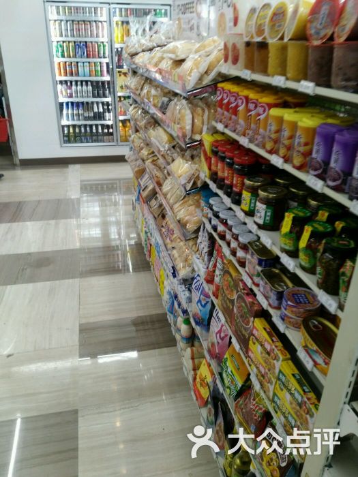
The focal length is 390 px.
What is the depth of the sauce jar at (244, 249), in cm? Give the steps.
Edge pixels: (252, 232), (238, 263)
Physical size: about 10.0 cm
Size in pixels = sqrt((252 - 238)^2 + (263 - 232)^2) = 34 px
Depth = focal length * physical size / size in pixels = 390 * 10.0 / 34 = 114.7 cm
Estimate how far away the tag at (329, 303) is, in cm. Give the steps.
Edge pixels: (318, 291), (337, 310)
Physical size: about 5.2 cm
Size in pixels = sqrt((337 - 318)^2 + (310 - 291)^2) = 27 px
Depth = focal length * physical size / size in pixels = 390 * 5.2 / 27 = 75.1 cm
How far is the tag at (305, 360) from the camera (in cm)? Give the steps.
Edge pixels: (298, 349), (312, 369)
Physical size: about 5.7 cm
Size in pixels = sqrt((312 - 298)^2 + (369 - 349)^2) = 24 px
Depth = focal length * physical size / size in pixels = 390 * 5.7 / 24 = 92.6 cm
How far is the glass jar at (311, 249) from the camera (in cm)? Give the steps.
Edge pixels: (324, 221), (302, 269)
Physical size: about 10.8 cm
Size in pixels = sqrt((324 - 302)^2 + (269 - 221)^2) = 53 px
Depth = focal length * physical size / size in pixels = 390 * 10.8 / 53 = 79.5 cm
